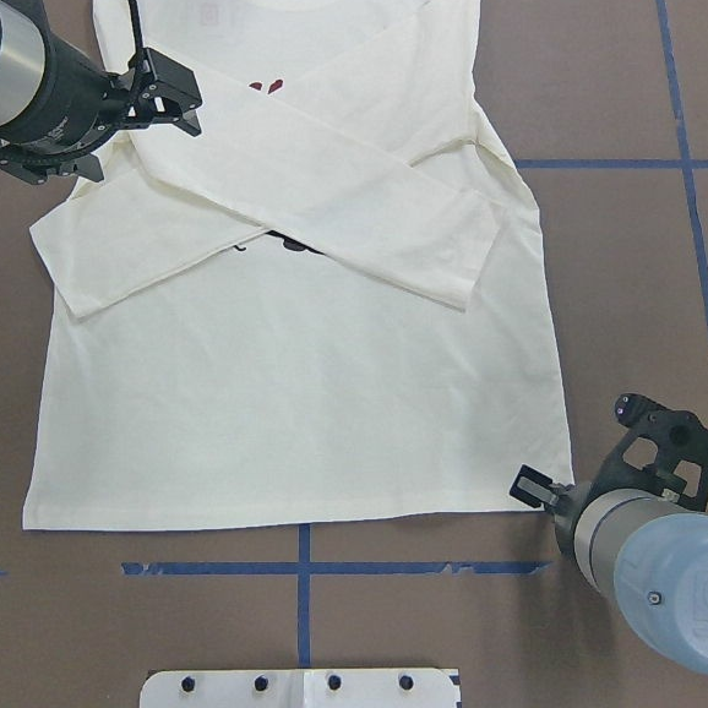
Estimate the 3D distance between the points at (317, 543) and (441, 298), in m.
0.260
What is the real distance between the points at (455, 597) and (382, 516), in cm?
9.2
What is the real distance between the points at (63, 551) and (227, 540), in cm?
14.6
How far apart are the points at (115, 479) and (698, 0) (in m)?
0.815
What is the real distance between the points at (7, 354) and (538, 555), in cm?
52.7
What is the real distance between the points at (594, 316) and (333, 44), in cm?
40.3
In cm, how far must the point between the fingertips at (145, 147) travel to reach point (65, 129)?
14.0
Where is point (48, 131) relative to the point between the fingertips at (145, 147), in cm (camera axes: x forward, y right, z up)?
-14.6, -2.9, -1.0
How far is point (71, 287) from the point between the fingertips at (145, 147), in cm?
22.2
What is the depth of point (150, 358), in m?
0.822
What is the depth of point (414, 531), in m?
0.768
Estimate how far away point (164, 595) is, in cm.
75.1
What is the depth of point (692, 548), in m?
0.439
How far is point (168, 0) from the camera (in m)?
0.969
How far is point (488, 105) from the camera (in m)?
0.924
